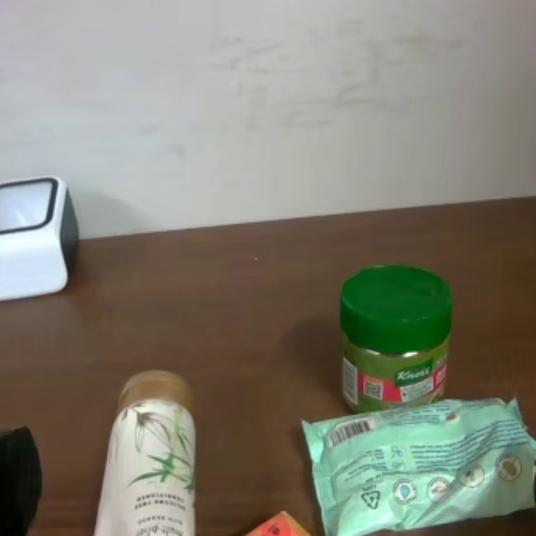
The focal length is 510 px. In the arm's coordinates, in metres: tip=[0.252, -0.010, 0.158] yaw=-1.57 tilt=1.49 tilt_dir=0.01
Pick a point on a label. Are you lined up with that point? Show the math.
Label: pixel (145, 527)
Where the gripper would land, going straight down: below the picture
Offset right in the picture ≈ -0.070 m
Offset up in the picture ≈ 0.073 m
Picture right, in the arm's axes = (cos(yaw), sin(yaw)) = (cos(-1.57), sin(-1.57)) = (0.001, -1.000)
Picture up, in the arm's axes = (-sin(yaw), cos(yaw)) = (1.000, 0.001)
Move = offset right × picture right + offset up × picture up = -0.070 × (0.001, -1.000) + 0.073 × (1.000, 0.001) = (0.073, 0.070) m
New position = tip + move = (0.252, -0.010) + (0.073, 0.070) = (0.325, 0.060) m
Distance to move = √(0.073² + 0.070²) = 0.101 m
Lined up (within 0.02 m)? 0.101 ≥ 0.02, so no
